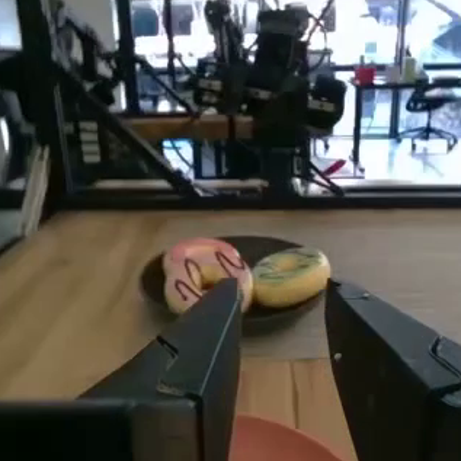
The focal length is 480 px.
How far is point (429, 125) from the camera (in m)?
4.226
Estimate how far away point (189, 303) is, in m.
0.431
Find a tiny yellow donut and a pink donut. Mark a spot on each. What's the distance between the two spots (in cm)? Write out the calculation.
Tiny yellow donut: at (293, 271), depth ≈ 46.0 cm
Pink donut: at (201, 261), depth ≈ 46.8 cm
Difference in the image plane ≈ 9.0 cm
Depth difference = 46.8 − 46.0 = 0.8 cm
Distance = √(difference in the image plane² + depth difference²) = √(9.0² + 0.8²) = 9.0 cm
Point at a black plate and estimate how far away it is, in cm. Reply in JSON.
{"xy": [263, 319], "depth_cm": 41.0}
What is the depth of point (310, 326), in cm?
44.1
